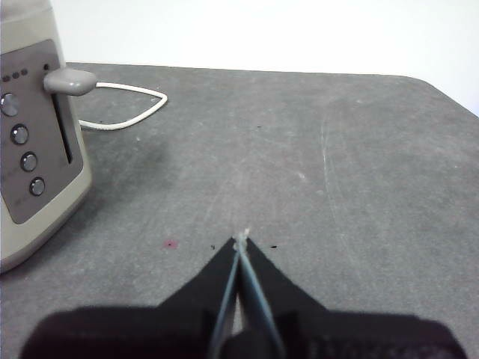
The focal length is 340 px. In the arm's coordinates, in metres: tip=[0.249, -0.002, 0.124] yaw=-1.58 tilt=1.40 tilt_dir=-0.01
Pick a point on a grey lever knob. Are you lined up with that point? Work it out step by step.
Grey lever knob: at (67, 81)
Spot straight below the gripper: below the image
Gap right in the image ≈ -0.123 m
Gap up in the image ≈ 0.131 m
Image right, in the arm's axes = (cos(yaw), sin(yaw)) = (cos(-1.58), sin(-1.58)) = (-0.009, -1.000)
Image up, in the arm's axes = (-sin(yaw), cos(yaw)) = (1.000, -0.009)
Move = gap right × image right + gap up × image up = -0.123 × (-0.009, -1.000) + 0.131 × (1.000, -0.009) = (0.132, 0.122) m
Goal = tip + move = (0.249, -0.002) + (0.132, 0.122) = (0.381, 0.120) m
Length of the move = √(0.132² + 0.122²) = 0.180 m
Lined up (within 0.02 m)? 0.180 ≥ 0.02, so no
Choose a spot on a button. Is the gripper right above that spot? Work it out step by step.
Button: at (9, 101)
Spot straight below the gripper: below the image
Gap right in the image ≈ -0.147 m
Gap up in the image ≈ 0.102 m
Image right, in the arm's axes = (cos(yaw), sin(yaw)) = (cos(-1.58), sin(-1.58)) = (-0.009, -1.000)
Image up, in the arm's axes = (-sin(yaw), cos(yaw)) = (1.000, -0.009)
Move = gap right × image right + gap up × image up = -0.147 × (-0.009, -1.000) + 0.102 × (1.000, -0.009) = (0.103, 0.146) m
Goal = tip + move = (0.249, -0.002) + (0.103, 0.146) = (0.352, 0.144) m
Length of the move = √(0.103² + 0.146²) = 0.179 m
Lined up (within 0.02 m)? 0.179 ≥ 0.02, so no
